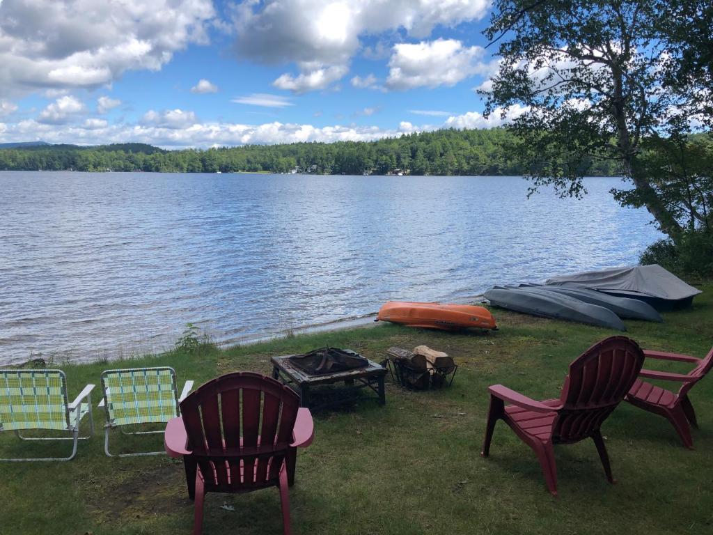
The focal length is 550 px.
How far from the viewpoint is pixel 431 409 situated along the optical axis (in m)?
6.88

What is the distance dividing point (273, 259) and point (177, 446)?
24522 mm

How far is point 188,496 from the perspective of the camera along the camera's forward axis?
184 inches

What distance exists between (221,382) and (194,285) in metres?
18.7

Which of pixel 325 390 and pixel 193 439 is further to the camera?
pixel 325 390

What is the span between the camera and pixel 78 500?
4617 mm

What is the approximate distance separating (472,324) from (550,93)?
9.43 metres

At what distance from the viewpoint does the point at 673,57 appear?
11.2 meters

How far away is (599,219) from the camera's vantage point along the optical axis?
187ft

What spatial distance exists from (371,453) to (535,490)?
5.40 ft

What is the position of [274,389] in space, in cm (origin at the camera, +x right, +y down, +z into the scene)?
(-57, 86, 383)

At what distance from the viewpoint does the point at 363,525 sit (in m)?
4.20

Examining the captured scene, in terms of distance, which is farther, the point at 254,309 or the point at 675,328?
the point at 254,309

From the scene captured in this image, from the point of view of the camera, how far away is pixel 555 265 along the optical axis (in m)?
28.2

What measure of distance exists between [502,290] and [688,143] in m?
6.04

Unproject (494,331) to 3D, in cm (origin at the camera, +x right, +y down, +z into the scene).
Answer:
(296, 137, 1177)

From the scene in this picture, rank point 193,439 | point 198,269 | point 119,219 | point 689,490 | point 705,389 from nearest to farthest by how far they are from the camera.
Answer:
point 193,439 → point 689,490 → point 705,389 → point 198,269 → point 119,219

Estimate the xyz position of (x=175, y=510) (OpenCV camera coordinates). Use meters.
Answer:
(-1.47, 1.98, 4.45)

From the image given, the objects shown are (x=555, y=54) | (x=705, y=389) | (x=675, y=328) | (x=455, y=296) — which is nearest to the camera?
(x=705, y=389)

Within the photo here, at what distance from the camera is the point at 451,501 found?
4555 millimetres

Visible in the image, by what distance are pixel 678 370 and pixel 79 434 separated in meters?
8.25

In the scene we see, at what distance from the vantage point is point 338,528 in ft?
13.7

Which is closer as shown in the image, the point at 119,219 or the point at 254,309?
the point at 254,309
